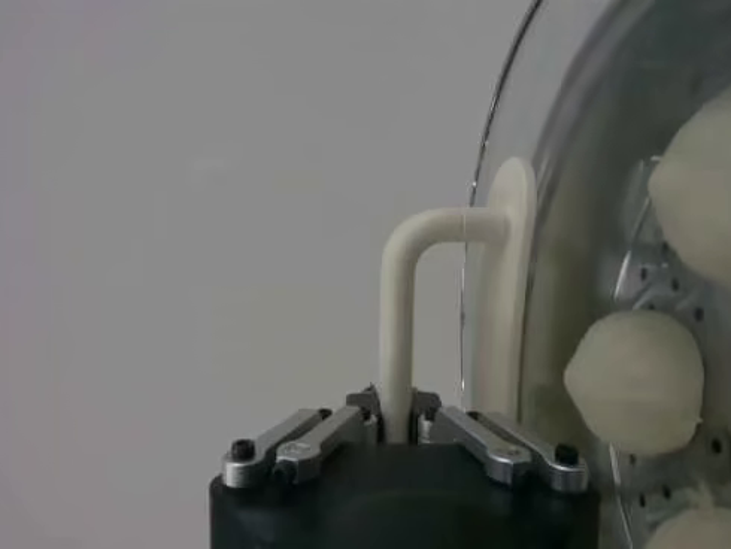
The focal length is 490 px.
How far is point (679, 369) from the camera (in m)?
0.228
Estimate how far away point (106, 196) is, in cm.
49.5
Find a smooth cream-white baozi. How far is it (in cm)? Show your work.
Pixel: (633, 370)
Opposite edges: (634, 312), (634, 452)
Apparent size = 452 - 312 = 140 px
Physical size ~ 7.0 cm
Depth = focal length * physical size / apparent size = 490 * 7.0 / 140 = 24.5 cm
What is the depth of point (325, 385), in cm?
53.7
